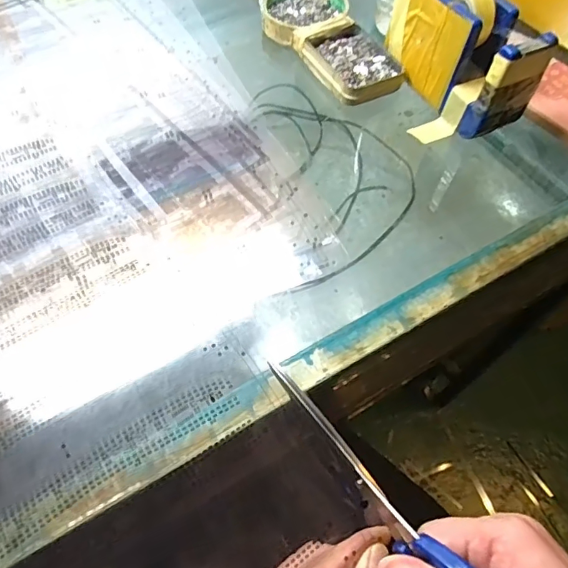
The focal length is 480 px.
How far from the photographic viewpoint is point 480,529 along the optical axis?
23.1 cm

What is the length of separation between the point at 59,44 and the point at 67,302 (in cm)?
30.8

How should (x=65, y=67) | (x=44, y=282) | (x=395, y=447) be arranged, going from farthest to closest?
(x=395, y=447), (x=65, y=67), (x=44, y=282)

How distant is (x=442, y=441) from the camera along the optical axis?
1.062 m

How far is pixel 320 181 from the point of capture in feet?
1.981

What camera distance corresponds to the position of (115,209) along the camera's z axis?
1.109ft

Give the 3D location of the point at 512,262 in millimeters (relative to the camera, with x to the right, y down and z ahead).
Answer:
(162, -15, 345)

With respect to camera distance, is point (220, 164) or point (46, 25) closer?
point (220, 164)

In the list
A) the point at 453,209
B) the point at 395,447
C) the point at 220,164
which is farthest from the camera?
the point at 395,447

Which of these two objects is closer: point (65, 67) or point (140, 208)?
point (140, 208)

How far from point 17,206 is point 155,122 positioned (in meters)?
0.130

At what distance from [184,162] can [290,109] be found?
319 mm

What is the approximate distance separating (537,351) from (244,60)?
1.104 metres

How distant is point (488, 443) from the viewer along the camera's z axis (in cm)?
107.7

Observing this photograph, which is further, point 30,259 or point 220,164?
point 220,164

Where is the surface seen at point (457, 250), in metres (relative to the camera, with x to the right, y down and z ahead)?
(0.196, -0.038, 0.547)

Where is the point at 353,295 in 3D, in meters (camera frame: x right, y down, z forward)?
(0.074, 0.012, 0.512)

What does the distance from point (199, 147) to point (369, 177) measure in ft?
0.956

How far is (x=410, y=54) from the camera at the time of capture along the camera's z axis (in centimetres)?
41.4

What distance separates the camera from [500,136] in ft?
2.064

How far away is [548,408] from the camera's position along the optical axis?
4.412 feet

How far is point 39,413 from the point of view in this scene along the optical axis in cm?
26.2

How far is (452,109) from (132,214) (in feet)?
0.892
